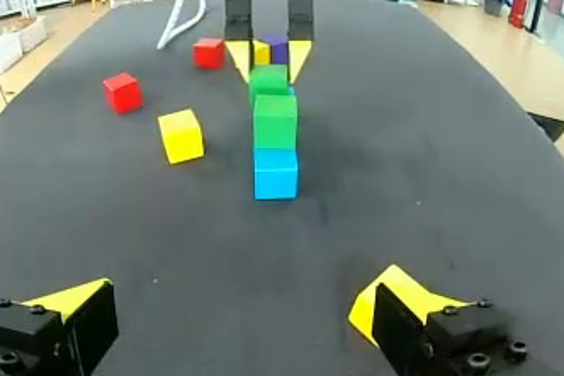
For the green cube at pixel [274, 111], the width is 2.9 cm.
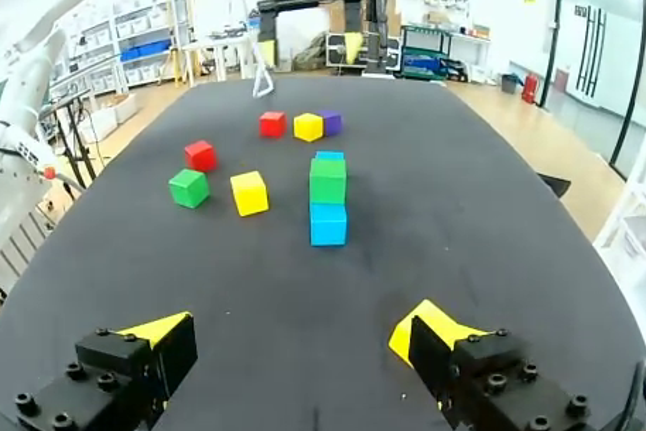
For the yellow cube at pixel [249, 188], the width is 3.3 cm.
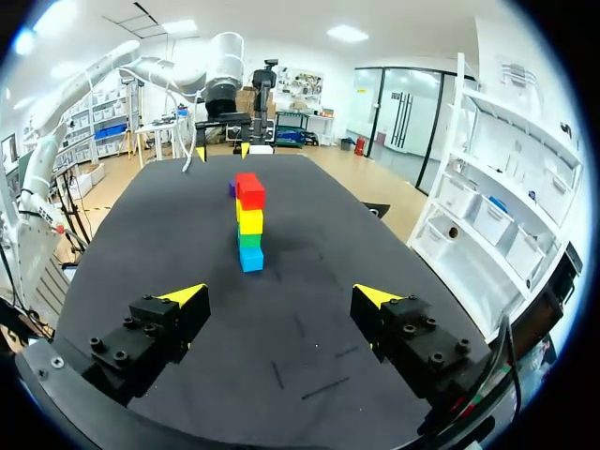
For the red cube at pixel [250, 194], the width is 3.5 cm.
